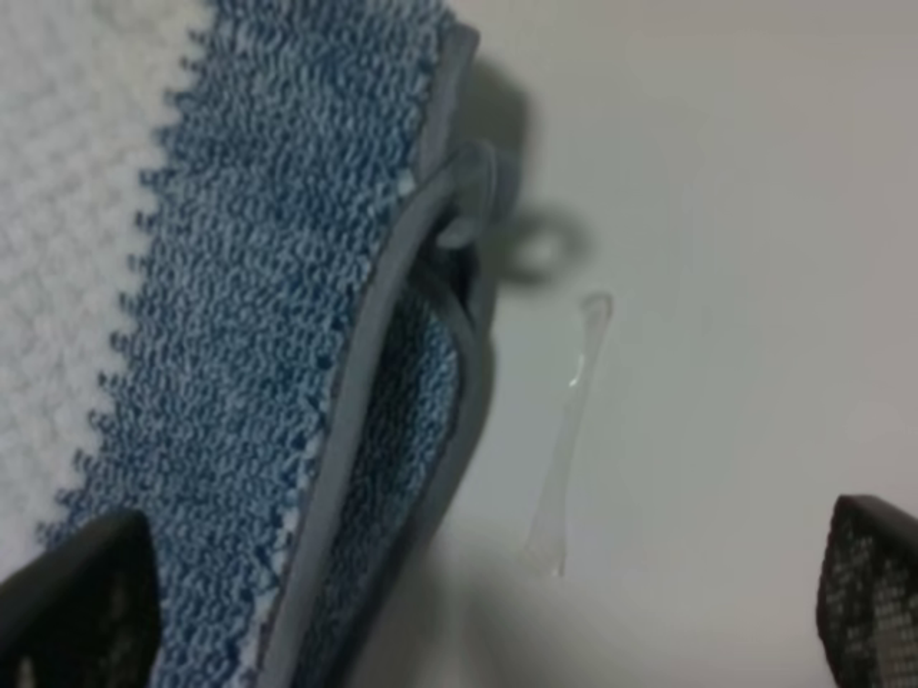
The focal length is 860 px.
Question: How do I reposition the tool tip sideways and up or down so it's aimed at the grey hem seen at <385, 287>?
Answer: 1.8cm left and 2.0cm up, roughly.

Question: The grey hem seen at <385, 287> — depth?
Answer: The grey hem seen at <385, 287> sits about 17.2cm away.

